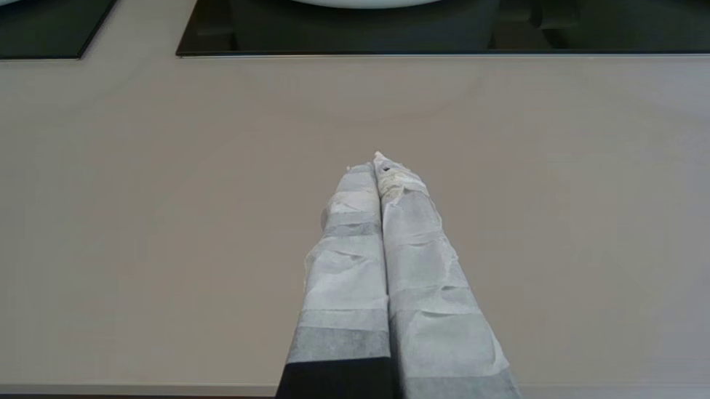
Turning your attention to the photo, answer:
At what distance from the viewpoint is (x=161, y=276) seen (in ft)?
0.829

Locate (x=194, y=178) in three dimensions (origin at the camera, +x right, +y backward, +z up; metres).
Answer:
(-0.103, -0.297, 0.014)

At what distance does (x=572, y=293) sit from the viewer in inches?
9.68

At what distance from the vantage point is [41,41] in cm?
39.3

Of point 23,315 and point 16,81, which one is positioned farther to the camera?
point 16,81

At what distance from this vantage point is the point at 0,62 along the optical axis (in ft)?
1.236

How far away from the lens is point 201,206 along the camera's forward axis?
28.3cm

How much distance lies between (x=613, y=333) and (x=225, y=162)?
242 mm

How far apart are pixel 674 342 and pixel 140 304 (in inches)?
10.58

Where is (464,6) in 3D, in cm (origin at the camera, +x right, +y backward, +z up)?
(9.7, -41.8, 17.1)

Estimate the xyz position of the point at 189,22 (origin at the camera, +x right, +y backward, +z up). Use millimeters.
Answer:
(-147, -408, 156)

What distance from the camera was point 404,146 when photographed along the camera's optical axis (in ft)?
1.027

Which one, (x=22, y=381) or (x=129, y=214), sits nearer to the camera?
(x=22, y=381)

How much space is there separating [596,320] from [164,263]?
9.03 inches

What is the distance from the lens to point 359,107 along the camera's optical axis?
0.337 meters

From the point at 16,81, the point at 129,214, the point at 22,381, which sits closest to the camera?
the point at 22,381

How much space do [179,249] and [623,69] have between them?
13.58 inches

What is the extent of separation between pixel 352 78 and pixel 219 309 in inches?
7.94

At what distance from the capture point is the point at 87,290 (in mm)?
248

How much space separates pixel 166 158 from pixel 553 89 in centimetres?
28.0

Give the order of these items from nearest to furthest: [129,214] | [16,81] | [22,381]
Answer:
1. [22,381]
2. [129,214]
3. [16,81]

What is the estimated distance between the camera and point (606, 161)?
30.3 centimetres
